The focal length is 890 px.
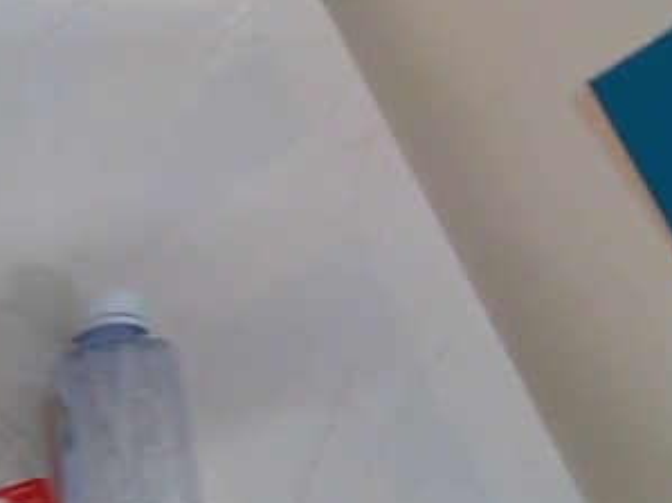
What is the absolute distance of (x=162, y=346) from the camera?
37.9 cm

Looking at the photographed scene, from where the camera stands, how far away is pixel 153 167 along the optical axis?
0.501 m

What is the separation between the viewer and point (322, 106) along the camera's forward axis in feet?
2.168

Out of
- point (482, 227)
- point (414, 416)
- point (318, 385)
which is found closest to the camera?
point (318, 385)

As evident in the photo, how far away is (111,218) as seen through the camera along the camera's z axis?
0.460 meters

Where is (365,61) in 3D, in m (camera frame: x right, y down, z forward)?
(0.024, -0.170, 0.808)

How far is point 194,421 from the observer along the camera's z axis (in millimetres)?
438

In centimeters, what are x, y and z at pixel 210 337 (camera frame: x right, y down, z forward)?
(-6.8, 4.7, 47.2)

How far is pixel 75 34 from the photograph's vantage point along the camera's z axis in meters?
0.504

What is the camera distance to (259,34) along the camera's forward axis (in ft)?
2.117

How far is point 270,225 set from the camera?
553 millimetres

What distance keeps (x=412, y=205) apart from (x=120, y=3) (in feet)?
0.880

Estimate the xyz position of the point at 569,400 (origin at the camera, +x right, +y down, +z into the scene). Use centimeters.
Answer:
(18.8, 12.2, 74.1)

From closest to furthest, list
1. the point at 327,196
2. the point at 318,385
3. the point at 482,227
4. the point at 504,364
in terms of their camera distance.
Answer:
the point at 318,385, the point at 327,196, the point at 504,364, the point at 482,227

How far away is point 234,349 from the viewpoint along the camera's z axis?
18.96 inches

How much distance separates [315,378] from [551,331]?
0.290 m

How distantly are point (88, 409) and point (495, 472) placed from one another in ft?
1.098

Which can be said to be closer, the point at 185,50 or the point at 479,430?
the point at 185,50

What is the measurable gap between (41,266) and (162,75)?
0.179m

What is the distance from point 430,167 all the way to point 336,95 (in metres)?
0.140

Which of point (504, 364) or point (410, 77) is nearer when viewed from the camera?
point (504, 364)

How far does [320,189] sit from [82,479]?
1.017 feet

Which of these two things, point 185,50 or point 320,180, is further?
point 320,180
